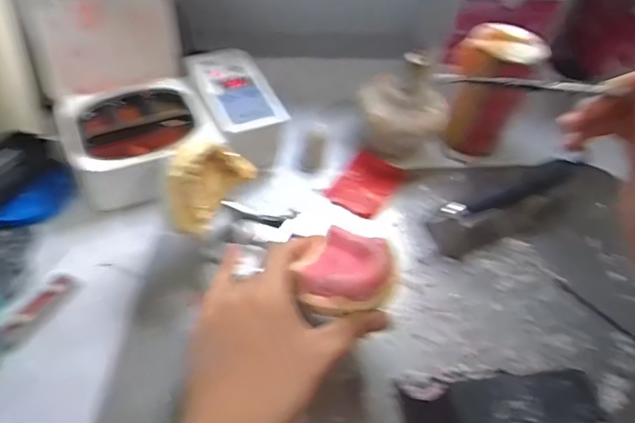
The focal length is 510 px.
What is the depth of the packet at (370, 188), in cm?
50.6
